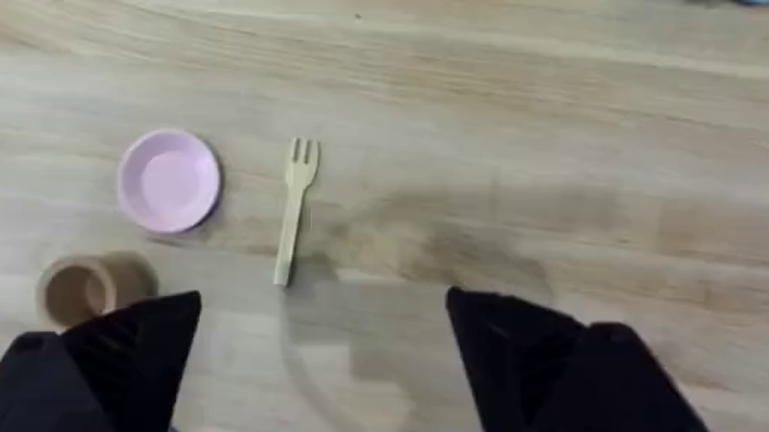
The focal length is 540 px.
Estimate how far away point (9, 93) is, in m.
0.436
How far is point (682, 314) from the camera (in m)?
0.388
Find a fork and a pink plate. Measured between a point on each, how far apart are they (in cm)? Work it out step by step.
Fork: pixel (295, 209), depth ≈ 41.2 cm
Pink plate: pixel (167, 182), depth ≈ 41.5 cm
Difference in the image plane ≈ 10.0 cm
Depth difference = 41.5 - 41.2 = 0.3 cm
Total distance = sqrt(difference in the image plane^2 + depth difference^2) = sqrt(10.0^2 + 0.3^2) = 10.0 cm
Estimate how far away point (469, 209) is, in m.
0.402
